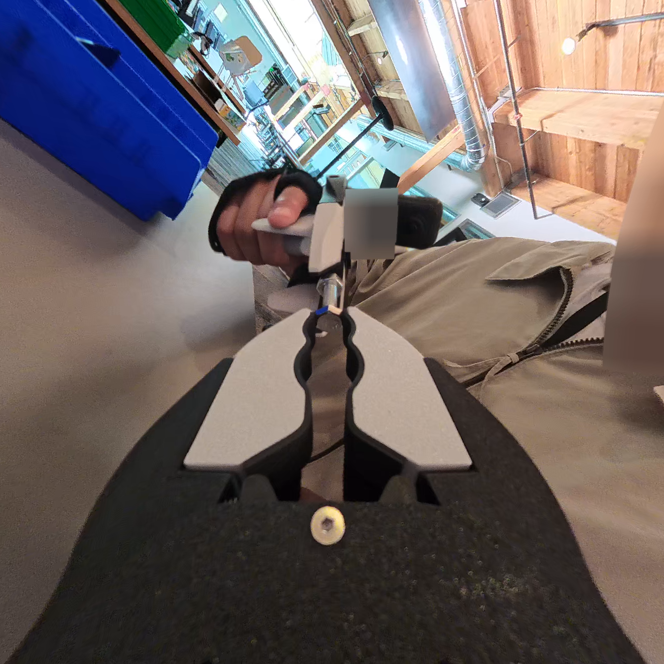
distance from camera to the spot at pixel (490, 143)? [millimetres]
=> 3534
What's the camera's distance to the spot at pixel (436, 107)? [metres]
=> 3.663
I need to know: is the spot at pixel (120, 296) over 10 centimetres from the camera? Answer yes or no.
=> yes
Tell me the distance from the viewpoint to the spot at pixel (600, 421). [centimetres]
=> 21.6
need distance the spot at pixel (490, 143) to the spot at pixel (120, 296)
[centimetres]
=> 461.3
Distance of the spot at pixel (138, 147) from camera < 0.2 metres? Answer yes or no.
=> no
